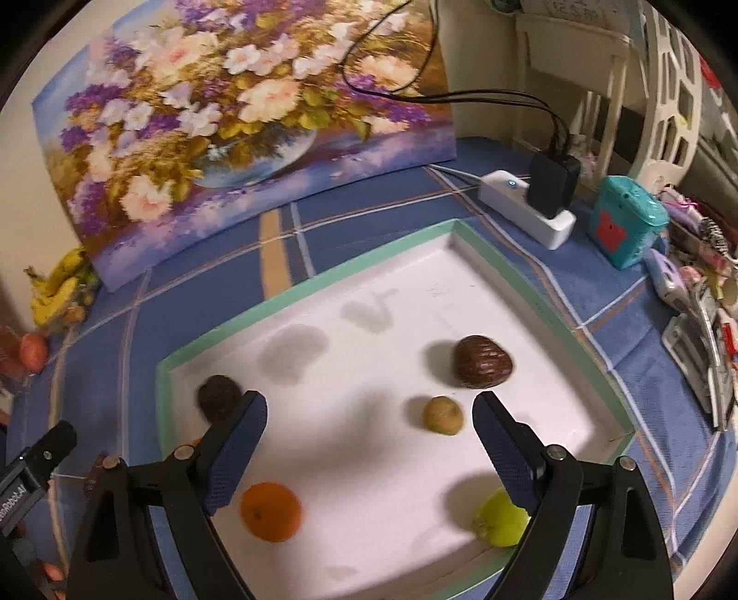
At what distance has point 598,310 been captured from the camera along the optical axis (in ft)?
0.657

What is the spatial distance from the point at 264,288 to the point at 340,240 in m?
0.091

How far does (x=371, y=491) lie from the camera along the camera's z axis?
0.500 ft

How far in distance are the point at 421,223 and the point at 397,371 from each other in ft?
0.559

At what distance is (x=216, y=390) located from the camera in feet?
0.562

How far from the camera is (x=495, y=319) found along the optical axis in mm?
208

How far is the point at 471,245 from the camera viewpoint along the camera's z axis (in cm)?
23.2

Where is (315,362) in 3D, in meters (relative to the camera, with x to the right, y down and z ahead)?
(-0.039, 0.034, 0.208)

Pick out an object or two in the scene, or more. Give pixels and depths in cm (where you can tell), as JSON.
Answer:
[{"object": "tray", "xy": [193, 353], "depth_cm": 20.3}, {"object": "dark fruit", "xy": [217, 396], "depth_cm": 16.9}, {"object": "green fruit", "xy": [500, 524], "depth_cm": 10.5}, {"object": "brown avocado", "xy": [481, 361], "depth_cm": 16.3}, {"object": "teal box", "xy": [624, 228]}, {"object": "tan fruit", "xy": [443, 415], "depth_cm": 15.5}]

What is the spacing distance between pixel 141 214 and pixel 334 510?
0.410 meters

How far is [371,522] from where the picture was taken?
5.55 inches

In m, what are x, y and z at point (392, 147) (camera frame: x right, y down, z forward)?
(0.033, -0.231, 0.335)

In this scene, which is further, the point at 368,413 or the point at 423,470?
the point at 368,413

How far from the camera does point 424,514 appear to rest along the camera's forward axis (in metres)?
0.140

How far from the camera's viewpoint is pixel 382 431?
0.174 metres

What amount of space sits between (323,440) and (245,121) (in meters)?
0.350

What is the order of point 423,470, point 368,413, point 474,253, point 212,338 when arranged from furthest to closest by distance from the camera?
point 474,253
point 212,338
point 368,413
point 423,470
